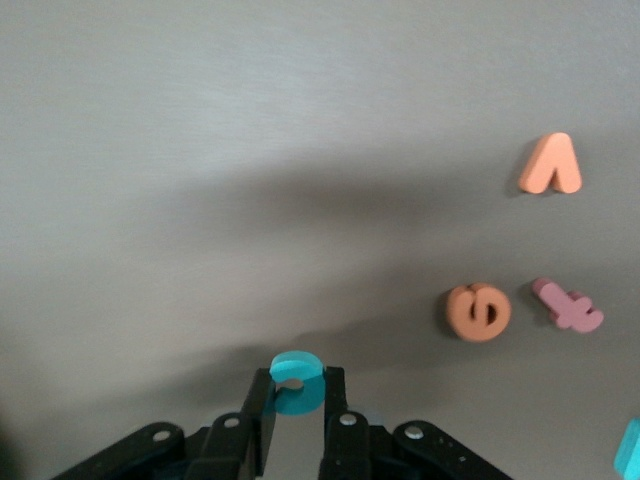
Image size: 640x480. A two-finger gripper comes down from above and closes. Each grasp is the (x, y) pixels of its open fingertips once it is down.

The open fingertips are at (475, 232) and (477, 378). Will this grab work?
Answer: Yes

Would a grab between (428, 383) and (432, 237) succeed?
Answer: No

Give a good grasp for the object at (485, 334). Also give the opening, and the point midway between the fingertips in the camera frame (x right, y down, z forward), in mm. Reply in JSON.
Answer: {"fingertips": [[437, 345], [516, 273]], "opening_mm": 47, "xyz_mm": [69, 30, 174]}

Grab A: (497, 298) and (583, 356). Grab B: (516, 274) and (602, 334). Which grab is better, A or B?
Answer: B

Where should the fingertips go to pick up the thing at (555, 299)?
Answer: [[527, 332], [596, 273]]

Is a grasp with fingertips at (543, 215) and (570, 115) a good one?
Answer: Yes

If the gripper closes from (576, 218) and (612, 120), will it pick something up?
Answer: No

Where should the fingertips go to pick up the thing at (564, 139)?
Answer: [[538, 219], [557, 105]]

